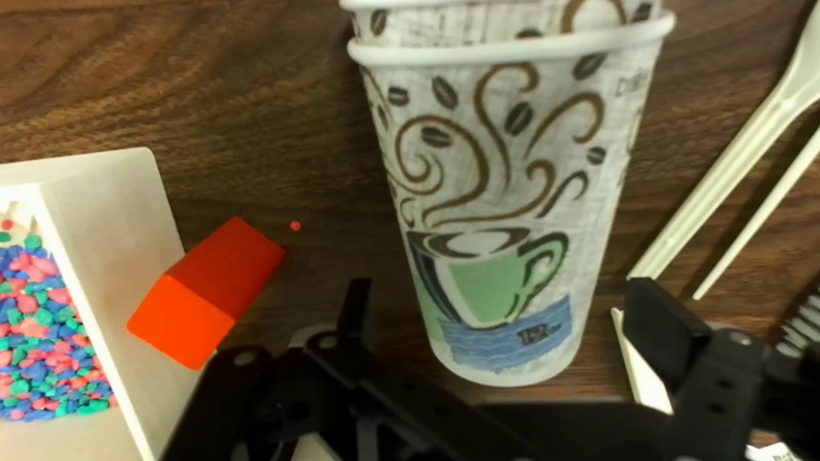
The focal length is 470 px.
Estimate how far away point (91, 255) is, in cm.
16.3
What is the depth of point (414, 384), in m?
0.092
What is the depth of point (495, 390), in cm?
23.4
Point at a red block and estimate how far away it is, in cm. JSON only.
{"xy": [208, 291], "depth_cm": 16.1}
